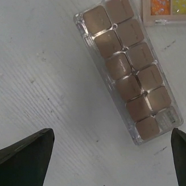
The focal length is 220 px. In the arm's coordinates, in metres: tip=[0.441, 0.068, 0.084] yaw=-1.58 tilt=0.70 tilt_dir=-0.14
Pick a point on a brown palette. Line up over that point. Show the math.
Brown palette: at (128, 67)
Where the gripper would land: (107, 113)
Offset right in the picture ≈ 0.018 m
Offset up in the picture ≈ 0.044 m
Picture right, in the arm's axes = (cos(yaw), sin(yaw)) = (cos(-1.58), sin(-1.58)) = (-0.009, -1.000)
Picture up, in the arm's axes = (-sin(yaw), cos(yaw)) = (1.000, -0.009)
Move = offset right × picture right + offset up × picture up = 0.018 × (-0.009, -1.000) + 0.044 × (1.000, -0.009) = (0.044, -0.018) m
Goal = tip + move = (0.441, 0.068) + (0.044, -0.018) = (0.485, 0.050) m
Length of the move = √(0.044² + (-0.018)²) = 0.048 m
Lined up to begin with (within 0.02 m)? 0.048 ≥ 0.02, so no
